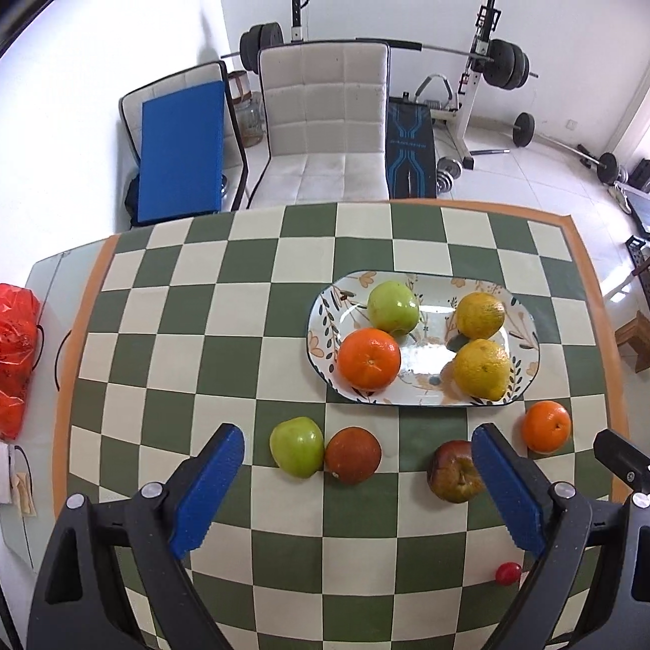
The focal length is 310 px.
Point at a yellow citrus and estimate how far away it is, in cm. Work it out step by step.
Position in the image: (482, 366)
Edge pixels: (474, 396), (489, 340)
Span in the image = sqrt((489 - 474)**2 + (396 - 340)**2) = 58 px
Actual span ~ 5.6 cm
Depth = focal length * actual span / span in the image = 310 * 5.6 / 58 = 29.9 cm
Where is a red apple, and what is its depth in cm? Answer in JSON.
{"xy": [452, 475], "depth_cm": 25.1}
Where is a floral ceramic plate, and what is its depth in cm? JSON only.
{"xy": [424, 382], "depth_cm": 32.7}
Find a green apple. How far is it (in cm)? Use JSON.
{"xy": [296, 441], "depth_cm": 26.7}
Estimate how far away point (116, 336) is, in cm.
34.8
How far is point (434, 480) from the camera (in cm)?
25.7
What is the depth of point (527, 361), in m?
0.326
